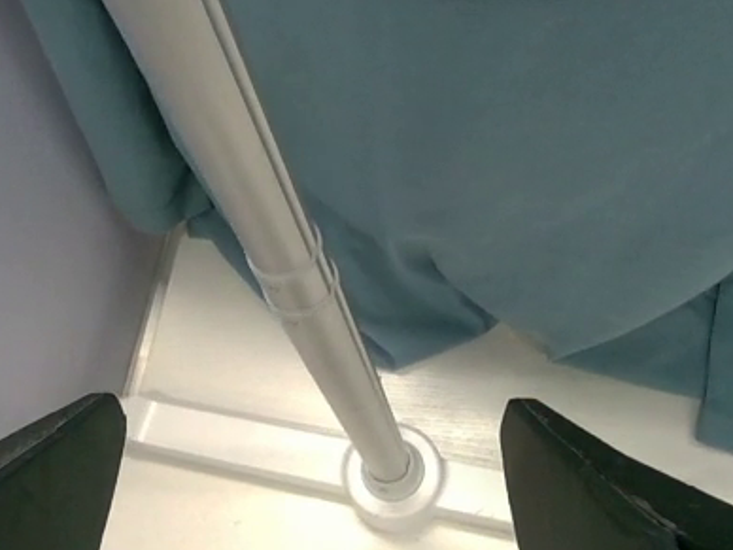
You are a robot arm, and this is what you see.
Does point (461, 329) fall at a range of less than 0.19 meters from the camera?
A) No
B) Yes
A)
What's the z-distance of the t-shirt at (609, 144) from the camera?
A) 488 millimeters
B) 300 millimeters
B)
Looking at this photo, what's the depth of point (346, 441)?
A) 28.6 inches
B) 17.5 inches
B)
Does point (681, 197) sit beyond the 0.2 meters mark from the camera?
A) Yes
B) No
A)
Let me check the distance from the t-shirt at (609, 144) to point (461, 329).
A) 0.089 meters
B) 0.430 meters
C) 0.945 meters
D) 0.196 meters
D)
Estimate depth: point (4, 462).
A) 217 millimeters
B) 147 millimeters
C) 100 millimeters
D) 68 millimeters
C)
